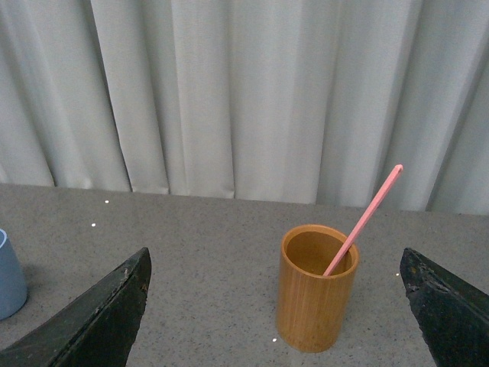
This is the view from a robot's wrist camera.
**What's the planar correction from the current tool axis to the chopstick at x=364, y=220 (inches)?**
4.5 inches to the right, 4.6 inches down.

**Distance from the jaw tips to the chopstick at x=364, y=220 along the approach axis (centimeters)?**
17.9 centimeters.

